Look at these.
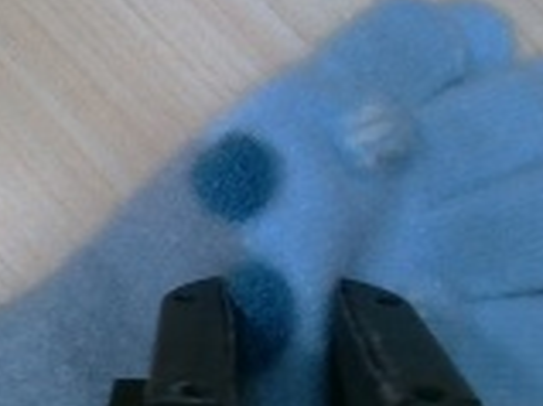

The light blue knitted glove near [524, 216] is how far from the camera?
113mm

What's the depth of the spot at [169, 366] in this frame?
77mm

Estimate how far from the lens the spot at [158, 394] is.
72mm

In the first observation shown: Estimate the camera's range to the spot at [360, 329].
90mm

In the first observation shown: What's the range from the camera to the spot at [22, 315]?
114mm

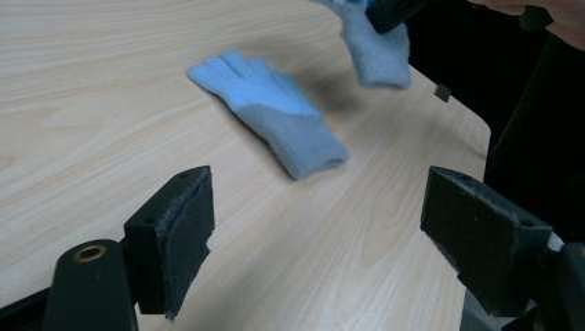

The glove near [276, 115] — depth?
217mm

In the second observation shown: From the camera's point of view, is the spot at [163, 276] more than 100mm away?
nope

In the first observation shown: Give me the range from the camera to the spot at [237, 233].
105mm

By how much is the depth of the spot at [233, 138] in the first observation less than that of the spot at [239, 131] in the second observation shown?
104mm

